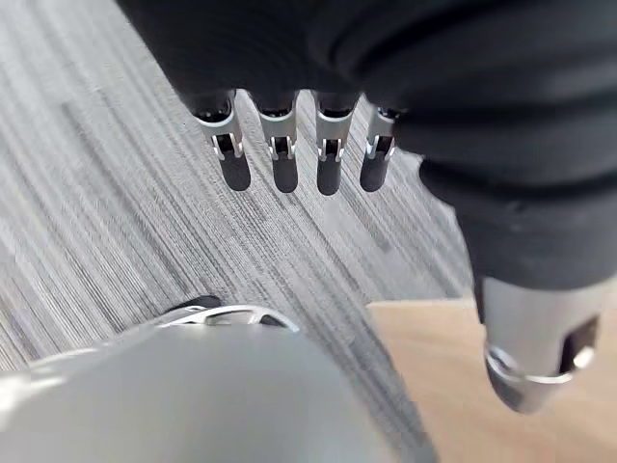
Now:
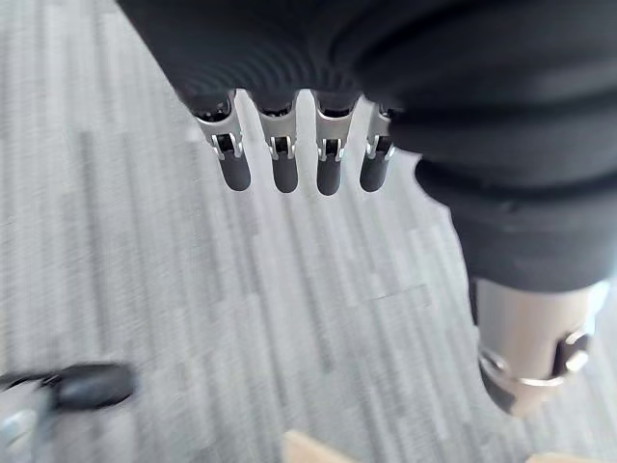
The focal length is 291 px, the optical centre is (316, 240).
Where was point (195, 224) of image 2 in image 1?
[207, 155]
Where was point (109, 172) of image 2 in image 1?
[104, 133]
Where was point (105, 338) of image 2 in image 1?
[181, 280]
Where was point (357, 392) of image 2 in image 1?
[419, 256]
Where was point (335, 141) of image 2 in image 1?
on the gripper
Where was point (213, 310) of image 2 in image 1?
[261, 228]
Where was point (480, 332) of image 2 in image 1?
on the gripper
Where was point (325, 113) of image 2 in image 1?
on the gripper
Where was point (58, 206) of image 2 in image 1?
[79, 183]
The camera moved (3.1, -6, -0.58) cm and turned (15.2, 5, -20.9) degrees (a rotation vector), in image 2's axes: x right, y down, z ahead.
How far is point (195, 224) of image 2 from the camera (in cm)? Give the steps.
Match in image 1: (207, 155)
Lens distortion: small
With the camera's turn undone = (207, 155) rotated by (-15.2, -5, 20.9) degrees = (208, 195)
Shift in y = 195 − 224 = -29 px
Pixels from centre = 195 − 240 = -45 px
Depth = (focal length × move down − pixels from centre × move ahead) / shift = (291 × (-6) − (-45) × (-0.58)) / (-29) = (-1746 − 26.1) / (-29) = -1772.1 / (-29) = 61.1 cm
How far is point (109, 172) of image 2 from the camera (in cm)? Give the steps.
Match in image 1: (104, 133)
Lens distortion: small
With the camera's turn undone = (104, 133) rotated by (-15.2, -5, 20.9) degrees = (123, 140)
Shift in y = 140 − 172 = -32 px
Pixels from centre = 140 − 240 = -100 px
Depth = (focal length × move down − pixels from centre × move ahead) / shift = (291 × (-6) − (-100) × (-0.58)) / (-32) = (-1746 − 58) / (-32) = -1804 / (-32) = 56.4 cm
